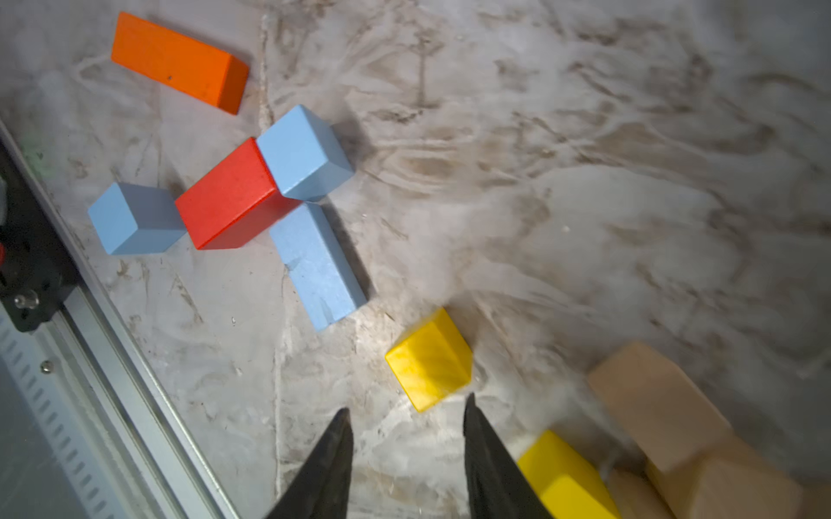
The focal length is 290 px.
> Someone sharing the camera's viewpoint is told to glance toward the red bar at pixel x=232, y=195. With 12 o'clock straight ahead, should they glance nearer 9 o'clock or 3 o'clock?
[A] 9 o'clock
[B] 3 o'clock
[A]
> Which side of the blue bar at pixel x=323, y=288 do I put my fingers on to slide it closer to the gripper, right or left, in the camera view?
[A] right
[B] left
[B]
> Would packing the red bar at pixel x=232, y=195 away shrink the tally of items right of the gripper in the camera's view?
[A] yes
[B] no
[B]
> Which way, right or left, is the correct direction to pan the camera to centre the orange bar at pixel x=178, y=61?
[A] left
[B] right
[A]
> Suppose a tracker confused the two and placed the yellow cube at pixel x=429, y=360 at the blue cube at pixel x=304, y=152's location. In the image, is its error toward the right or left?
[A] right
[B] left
[B]
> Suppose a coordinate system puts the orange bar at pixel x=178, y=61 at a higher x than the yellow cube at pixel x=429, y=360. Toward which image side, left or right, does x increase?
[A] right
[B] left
[B]
